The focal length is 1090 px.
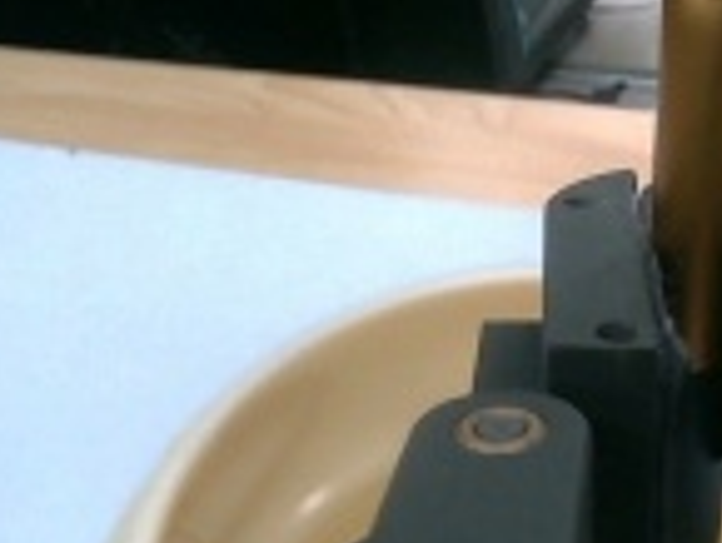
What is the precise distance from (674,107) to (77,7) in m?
1.482

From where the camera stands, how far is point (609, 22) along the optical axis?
1934 mm

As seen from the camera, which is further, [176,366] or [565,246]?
[176,366]

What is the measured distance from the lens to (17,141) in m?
0.461

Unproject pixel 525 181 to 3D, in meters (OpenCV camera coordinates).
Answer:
(0.059, -0.032, 0.387)

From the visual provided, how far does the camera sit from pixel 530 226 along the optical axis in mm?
337

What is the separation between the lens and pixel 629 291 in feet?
0.287

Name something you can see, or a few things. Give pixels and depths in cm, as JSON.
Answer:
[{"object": "slim gold-handled brush", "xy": [704, 87], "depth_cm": 9.0}]

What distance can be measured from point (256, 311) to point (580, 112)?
16.0 cm

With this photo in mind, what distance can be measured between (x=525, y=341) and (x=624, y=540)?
0.78 inches

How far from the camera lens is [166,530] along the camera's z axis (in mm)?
134

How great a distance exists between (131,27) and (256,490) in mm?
1460

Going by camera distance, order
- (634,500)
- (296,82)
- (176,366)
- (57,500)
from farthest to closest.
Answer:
(296,82)
(176,366)
(57,500)
(634,500)

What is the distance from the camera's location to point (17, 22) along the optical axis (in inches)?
58.37

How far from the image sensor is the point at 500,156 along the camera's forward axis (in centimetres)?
40.4

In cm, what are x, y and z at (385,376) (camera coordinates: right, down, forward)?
(0.4, 1.5, 15.6)

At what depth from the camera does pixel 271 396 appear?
5.88 inches

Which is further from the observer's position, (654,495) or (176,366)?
(176,366)
